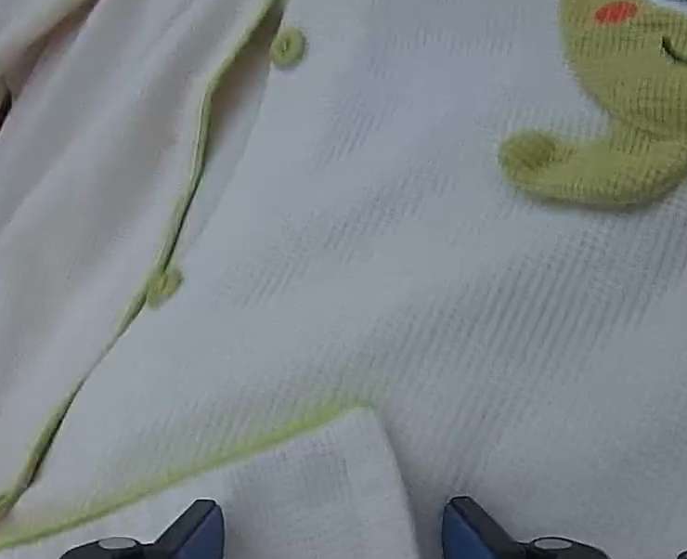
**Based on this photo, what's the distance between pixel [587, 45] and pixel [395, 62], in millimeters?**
61 millimeters

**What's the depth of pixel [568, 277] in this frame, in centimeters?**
14.7 centimeters

